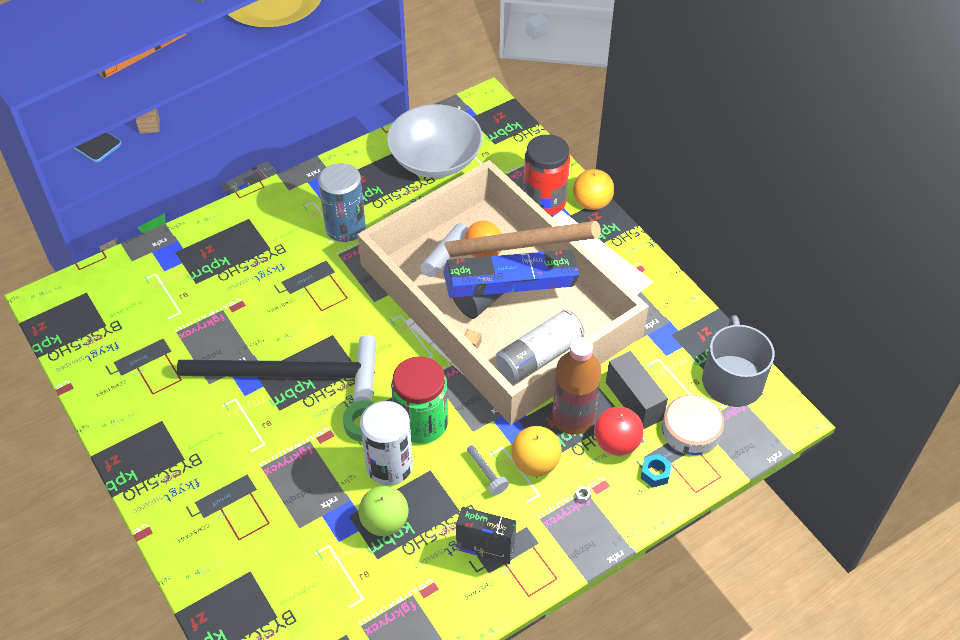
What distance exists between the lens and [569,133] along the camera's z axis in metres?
3.24

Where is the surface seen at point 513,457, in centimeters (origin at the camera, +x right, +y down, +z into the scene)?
(4.6, 19.1, 169.4)

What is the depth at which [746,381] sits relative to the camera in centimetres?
173.5

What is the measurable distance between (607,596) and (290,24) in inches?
53.85

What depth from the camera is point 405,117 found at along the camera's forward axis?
6.841 ft

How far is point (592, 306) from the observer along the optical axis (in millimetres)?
1895

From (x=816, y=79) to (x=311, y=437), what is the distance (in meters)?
0.94

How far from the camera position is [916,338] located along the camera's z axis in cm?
196.2

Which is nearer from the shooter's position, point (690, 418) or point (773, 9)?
point (690, 418)

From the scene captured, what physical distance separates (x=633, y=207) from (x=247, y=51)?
873 mm

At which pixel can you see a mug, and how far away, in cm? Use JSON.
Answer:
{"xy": [737, 358], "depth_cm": 183.6}

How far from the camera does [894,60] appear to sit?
1729 mm

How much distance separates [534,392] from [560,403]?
51mm

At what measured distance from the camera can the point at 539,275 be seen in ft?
5.96

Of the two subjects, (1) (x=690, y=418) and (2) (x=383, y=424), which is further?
(1) (x=690, y=418)

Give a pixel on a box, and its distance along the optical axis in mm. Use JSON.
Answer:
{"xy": [485, 535], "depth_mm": 1589}

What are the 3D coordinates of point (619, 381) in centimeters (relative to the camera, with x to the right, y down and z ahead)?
(20.1, 8.9, 176.3)

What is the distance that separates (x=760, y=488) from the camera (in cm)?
259.9

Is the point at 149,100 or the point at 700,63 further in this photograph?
the point at 149,100
